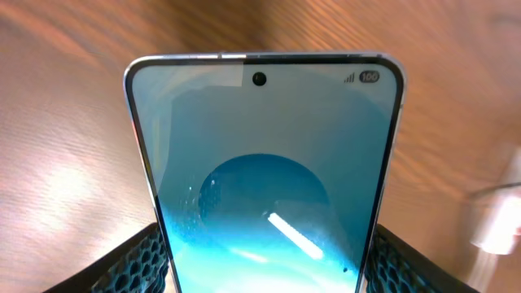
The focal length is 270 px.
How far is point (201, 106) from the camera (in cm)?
6.8
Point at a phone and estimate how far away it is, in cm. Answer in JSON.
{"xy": [264, 126], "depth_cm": 7.0}
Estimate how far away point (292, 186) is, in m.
0.08
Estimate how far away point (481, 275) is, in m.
0.57
